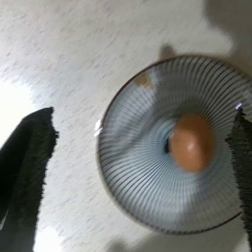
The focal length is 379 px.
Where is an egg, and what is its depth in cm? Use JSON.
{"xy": [192, 141], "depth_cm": 35.5}
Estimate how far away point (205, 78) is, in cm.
36.3
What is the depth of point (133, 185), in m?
0.385
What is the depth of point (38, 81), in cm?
37.1
